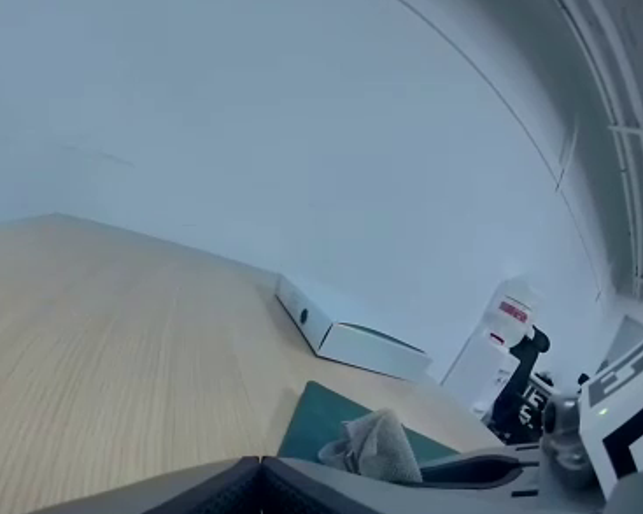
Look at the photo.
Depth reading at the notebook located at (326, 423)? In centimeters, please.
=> The notebook located at (326, 423) sits 21 cm from the camera.
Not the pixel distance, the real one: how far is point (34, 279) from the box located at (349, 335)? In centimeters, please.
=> Measured in 3D, the distance from point (34, 279) to the box located at (349, 335) is 47 cm.
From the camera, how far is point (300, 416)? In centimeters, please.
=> The distance from the camera to point (300, 416) is 20 cm.
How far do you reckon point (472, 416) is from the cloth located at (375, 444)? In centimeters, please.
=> The segment joining point (472, 416) and the cloth located at (375, 444) has a length of 44 cm.
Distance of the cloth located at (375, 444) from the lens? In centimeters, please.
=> Measured from the camera, the cloth located at (375, 444) is 14 cm away.
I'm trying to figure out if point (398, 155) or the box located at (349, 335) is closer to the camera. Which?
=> Of the two, point (398, 155) and the box located at (349, 335), the one nearest the camera is the box located at (349, 335).
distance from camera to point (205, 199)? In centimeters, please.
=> The distance from the camera to point (205, 199) is 88 cm.
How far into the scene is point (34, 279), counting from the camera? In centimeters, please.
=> The depth of point (34, 279) is 23 cm.
